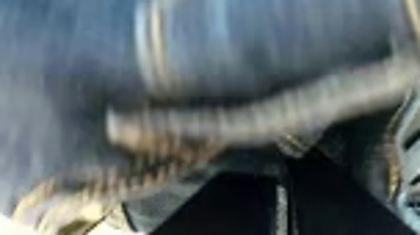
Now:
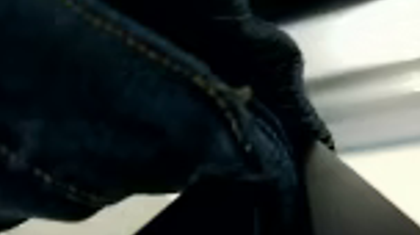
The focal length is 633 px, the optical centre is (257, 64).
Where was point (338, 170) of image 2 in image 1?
on the gripper
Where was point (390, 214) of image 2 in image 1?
on the gripper
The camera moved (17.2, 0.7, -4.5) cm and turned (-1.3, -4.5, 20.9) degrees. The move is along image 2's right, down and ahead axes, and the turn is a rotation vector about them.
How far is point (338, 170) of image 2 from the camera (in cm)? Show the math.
In image 1: it moves with the camera, so can't triangulate
Depth by eye ≈ 13.6 cm
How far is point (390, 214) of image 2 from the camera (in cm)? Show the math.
In image 1: it moves with the camera, so can't triangulate
Depth by eye ≈ 11.3 cm
